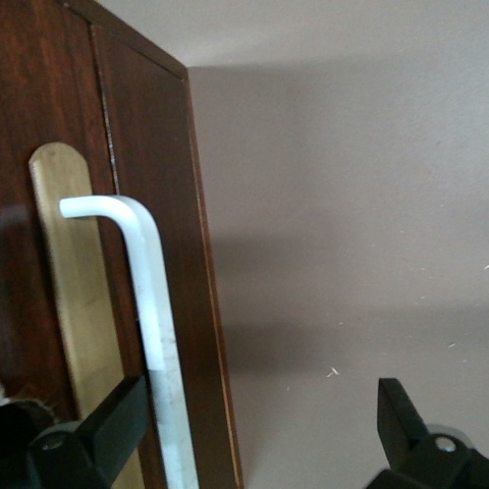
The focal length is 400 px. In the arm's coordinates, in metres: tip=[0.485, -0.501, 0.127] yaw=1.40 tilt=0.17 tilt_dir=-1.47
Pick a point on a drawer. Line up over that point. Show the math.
Drawer: pixel (13, 234)
Going straight down, the gripper lands at: (302, 306)
Error right in the picture ≈ -0.071 m
Error up in the picture ≈ 0.073 m
Picture right, in the arm's axes = (cos(yaw), sin(yaw)) = (cos(1.40), sin(1.40)) = (0.170, 0.985)
Picture up, in the arm's axes = (-sin(yaw), cos(yaw)) = (-0.985, 0.170)
Move = error right × picture right + error up × picture up = -0.071 × (0.170, 0.985) + 0.073 × (-0.985, 0.170) = (-0.084, -0.058) m
New position = tip + move = (0.485, -0.501) + (-0.084, -0.058) = (0.401, -0.559) m
Distance to move = √((-0.084)² + (-0.058)²) = 0.102 m
Lined up before moving (within 0.02 m)? 0.102 ≥ 0.02, so no
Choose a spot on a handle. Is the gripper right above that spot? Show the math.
Handle: pixel (156, 307)
Going straight down, the gripper lands at: (302, 306)
Error right in the picture ≈ -0.035 m
Error up in the picture ≈ 0.044 m
Picture right, in the arm's axes = (cos(yaw), sin(yaw)) = (cos(1.40), sin(1.40)) = (0.170, 0.985)
Picture up, in the arm's axes = (-sin(yaw), cos(yaw)) = (-0.985, 0.170)
Move = error right × picture right + error up × picture up = -0.035 × (0.170, 0.985) + 0.044 × (-0.985, 0.170) = (-0.049, -0.027) m
New position = tip + move = (0.485, -0.501) + (-0.049, -0.027) = (0.436, -0.528) m
Distance to move = √((-0.049)² + (-0.027)²) = 0.056 m
Lined up (within 0.02 m)? 0.056 ≥ 0.02, so no
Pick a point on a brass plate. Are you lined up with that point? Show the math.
Brass plate: pixel (70, 307)
Going straight down, the gripper lands at: (302, 306)
Error right in the picture ≈ -0.067 m
Error up in the picture ≈ 0.044 m
Picture right, in the arm's axes = (cos(yaw), sin(yaw)) = (cos(1.40), sin(1.40)) = (0.170, 0.985)
Picture up, in the arm's axes = (-sin(yaw), cos(yaw)) = (-0.985, 0.170)
Move = error right × picture right + error up × picture up = -0.067 × (0.170, 0.985) + 0.044 × (-0.985, 0.170) = (-0.055, -0.059) m
New position = tip + move = (0.485, -0.501) + (-0.055, -0.059) = (0.430, -0.560) m
Distance to move = √((-0.055)² + (-0.059)²) = 0.081 m
Lined up (within 0.02 m)? 0.081 ≥ 0.02, so no
